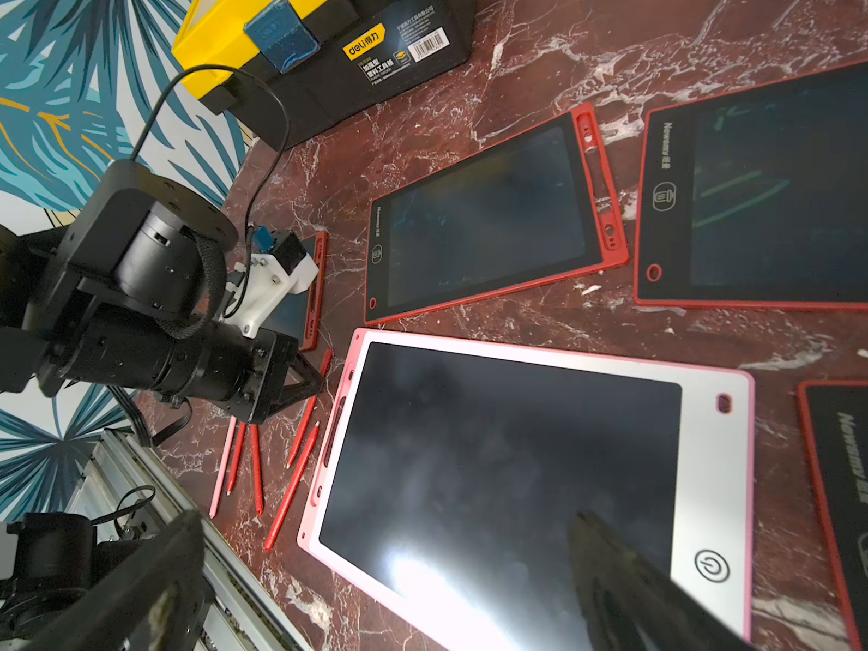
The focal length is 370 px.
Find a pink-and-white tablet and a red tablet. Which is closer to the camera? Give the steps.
Pink-and-white tablet: at (481, 438), depth ≈ 26.4 cm
Red tablet: at (510, 222), depth ≈ 30.9 cm
Comparison: 26.4 < 30.9
Closer: pink-and-white tablet
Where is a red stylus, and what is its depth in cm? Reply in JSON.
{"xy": [255, 450], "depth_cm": 39.2}
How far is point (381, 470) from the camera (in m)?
0.299
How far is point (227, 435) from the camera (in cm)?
43.4
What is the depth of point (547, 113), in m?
0.327
